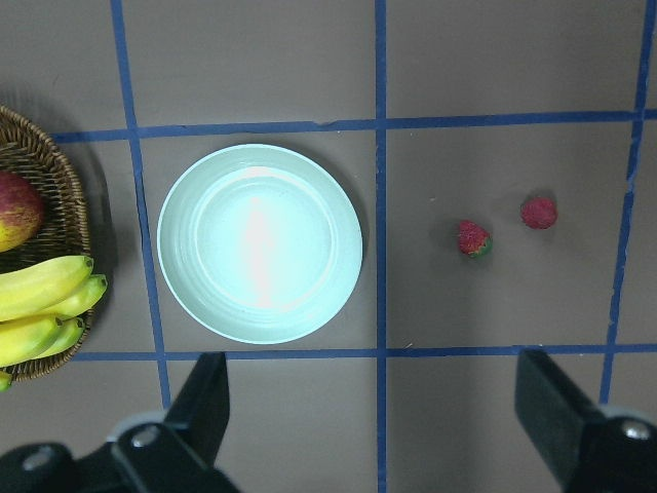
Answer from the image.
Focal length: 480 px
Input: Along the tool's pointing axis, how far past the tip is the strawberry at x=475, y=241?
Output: Around 11.6 inches to go.
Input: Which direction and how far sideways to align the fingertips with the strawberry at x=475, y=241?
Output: My estimate is 4.4 inches right.
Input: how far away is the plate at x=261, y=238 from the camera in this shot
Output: Maybe 18.7 inches.
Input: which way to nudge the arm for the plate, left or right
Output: Left!
